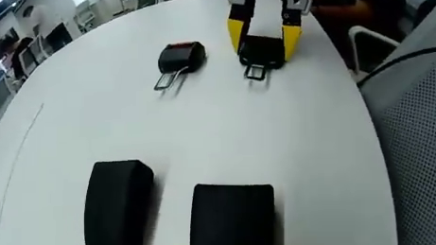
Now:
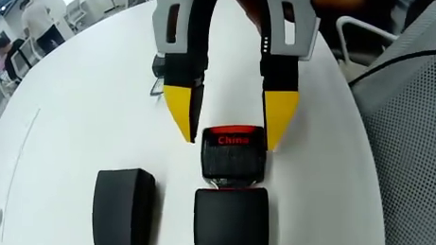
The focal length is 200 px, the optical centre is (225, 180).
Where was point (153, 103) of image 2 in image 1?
[157, 97]
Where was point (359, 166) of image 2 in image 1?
[369, 164]
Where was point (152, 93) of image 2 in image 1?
[157, 87]
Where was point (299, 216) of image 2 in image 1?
[307, 215]
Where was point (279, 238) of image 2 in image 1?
[285, 239]
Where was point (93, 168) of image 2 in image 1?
[90, 162]
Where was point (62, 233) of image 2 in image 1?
[56, 228]
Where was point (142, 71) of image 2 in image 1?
[146, 68]
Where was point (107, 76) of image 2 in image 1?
[111, 72]
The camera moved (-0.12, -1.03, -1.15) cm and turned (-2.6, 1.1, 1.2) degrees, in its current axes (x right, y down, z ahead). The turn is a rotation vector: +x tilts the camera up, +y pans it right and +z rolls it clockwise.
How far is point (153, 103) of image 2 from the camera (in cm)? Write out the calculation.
Same point in image 1: (157, 97)
Lens distortion: too large to triangulate
Depth by eye ≈ 20.0 cm
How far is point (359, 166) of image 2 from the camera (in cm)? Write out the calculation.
Same point in image 1: (369, 164)
Lens distortion: too large to triangulate
Depth by eye ≈ 15.6 cm
